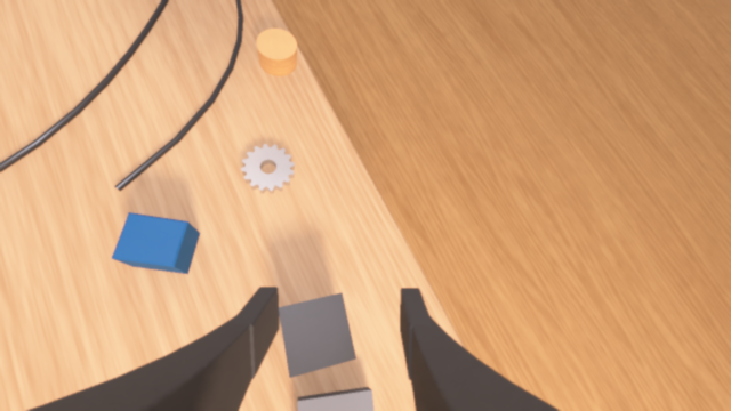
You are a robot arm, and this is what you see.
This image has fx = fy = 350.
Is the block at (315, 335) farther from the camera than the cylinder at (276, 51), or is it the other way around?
The cylinder
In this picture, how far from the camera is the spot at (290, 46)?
308 mm
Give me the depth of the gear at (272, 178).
277 mm
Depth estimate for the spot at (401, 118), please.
1340 mm
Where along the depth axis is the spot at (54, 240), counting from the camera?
242 mm
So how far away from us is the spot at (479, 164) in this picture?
1330 mm
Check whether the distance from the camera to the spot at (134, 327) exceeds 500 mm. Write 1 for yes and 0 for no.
0
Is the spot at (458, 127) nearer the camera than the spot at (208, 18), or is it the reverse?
The spot at (208, 18)
